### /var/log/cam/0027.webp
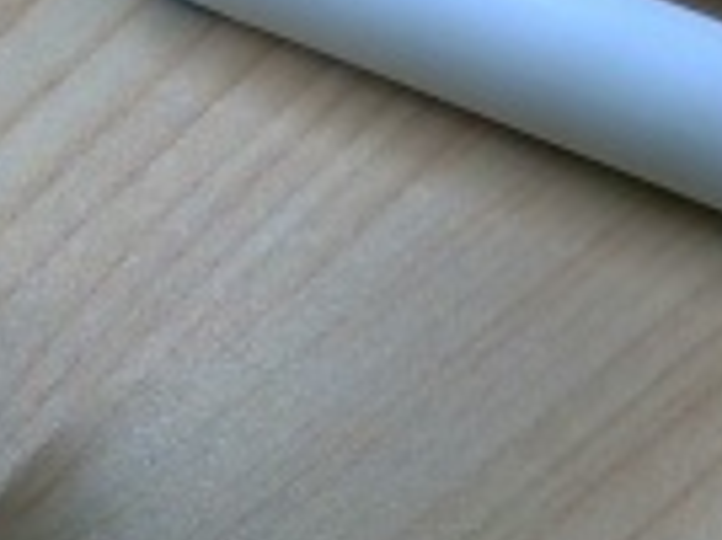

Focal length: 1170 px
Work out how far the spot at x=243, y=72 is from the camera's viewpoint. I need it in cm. Maybe 11.8 cm.
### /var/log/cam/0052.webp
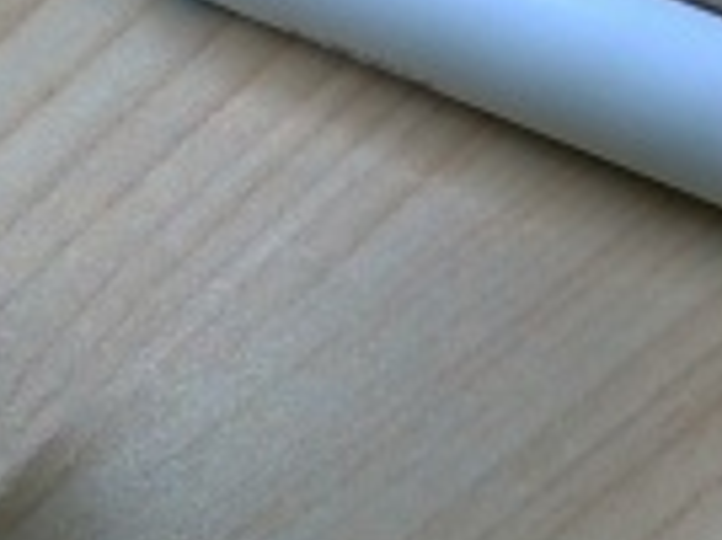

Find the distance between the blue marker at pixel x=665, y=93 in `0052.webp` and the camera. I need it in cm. It's roughly 9.7 cm from the lens.
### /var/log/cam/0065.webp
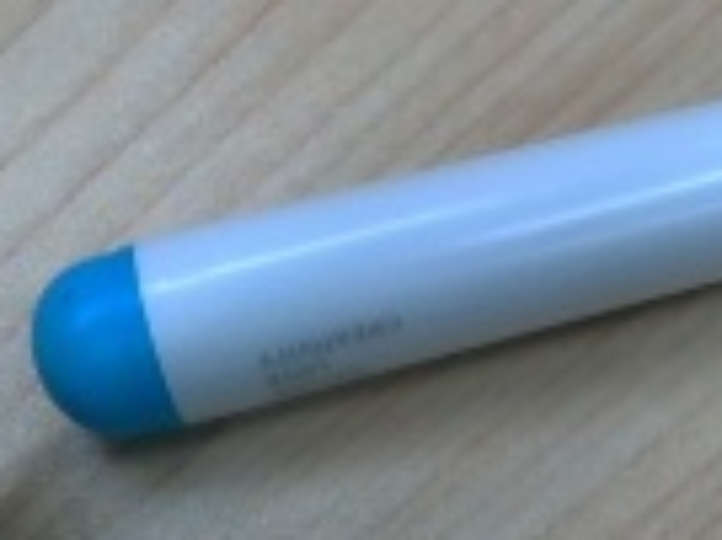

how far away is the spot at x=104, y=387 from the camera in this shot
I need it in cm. Roughly 9.1 cm.
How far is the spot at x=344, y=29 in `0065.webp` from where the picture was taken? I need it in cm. Around 11.9 cm.
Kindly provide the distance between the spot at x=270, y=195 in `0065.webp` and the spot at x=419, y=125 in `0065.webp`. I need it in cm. My estimate is 1.6 cm.
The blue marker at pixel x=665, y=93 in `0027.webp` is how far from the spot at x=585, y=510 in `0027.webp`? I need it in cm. Close to 3.6 cm.
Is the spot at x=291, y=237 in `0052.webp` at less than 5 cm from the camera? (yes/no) no
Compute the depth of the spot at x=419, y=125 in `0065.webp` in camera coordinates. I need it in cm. It's roughly 11.3 cm from the lens.
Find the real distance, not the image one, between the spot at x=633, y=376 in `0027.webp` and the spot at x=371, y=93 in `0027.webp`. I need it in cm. I get 3.8 cm.
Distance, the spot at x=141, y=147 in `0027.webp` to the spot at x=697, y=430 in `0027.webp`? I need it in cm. About 5.8 cm, straight-line.
